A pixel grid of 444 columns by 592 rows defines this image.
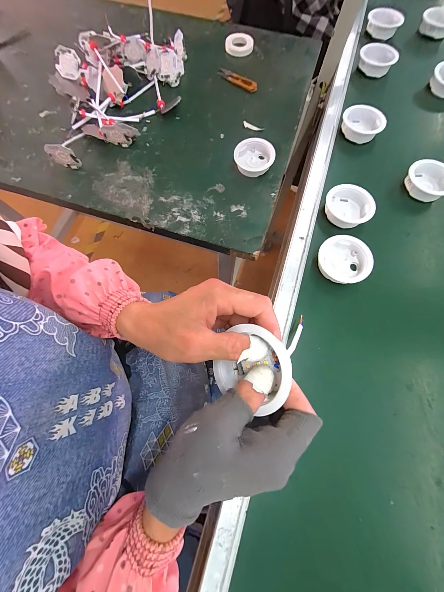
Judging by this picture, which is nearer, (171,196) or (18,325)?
(18,325)

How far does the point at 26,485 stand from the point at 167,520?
104 mm

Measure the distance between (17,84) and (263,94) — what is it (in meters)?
0.544

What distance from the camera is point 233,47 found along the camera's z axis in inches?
20.25

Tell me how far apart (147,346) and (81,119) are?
506mm

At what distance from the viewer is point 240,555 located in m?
0.820

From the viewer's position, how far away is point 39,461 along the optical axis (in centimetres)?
16.8

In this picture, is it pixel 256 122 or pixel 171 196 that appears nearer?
pixel 171 196

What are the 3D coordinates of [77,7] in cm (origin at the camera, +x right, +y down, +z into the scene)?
(-38.1, -75.8, 58.2)

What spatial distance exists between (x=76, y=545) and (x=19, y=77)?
32.42 inches

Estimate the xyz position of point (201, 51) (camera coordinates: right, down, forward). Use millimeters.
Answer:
(-48, -566, 514)

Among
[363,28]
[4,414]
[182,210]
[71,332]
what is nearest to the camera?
[4,414]

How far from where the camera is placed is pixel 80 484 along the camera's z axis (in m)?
0.189

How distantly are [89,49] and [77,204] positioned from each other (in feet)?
1.110

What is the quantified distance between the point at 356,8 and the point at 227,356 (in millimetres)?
648

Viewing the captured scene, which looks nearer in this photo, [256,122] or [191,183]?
[191,183]

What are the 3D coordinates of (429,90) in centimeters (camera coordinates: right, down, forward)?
(43.5, -43.1, 46.3)

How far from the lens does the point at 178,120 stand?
1.512 ft

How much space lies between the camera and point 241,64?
50.9cm

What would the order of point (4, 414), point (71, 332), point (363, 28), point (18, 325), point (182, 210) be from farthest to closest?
point (363, 28)
point (182, 210)
point (71, 332)
point (18, 325)
point (4, 414)

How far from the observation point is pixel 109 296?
215mm

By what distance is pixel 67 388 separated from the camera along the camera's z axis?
191 mm

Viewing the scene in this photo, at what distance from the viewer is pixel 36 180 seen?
1.343 feet
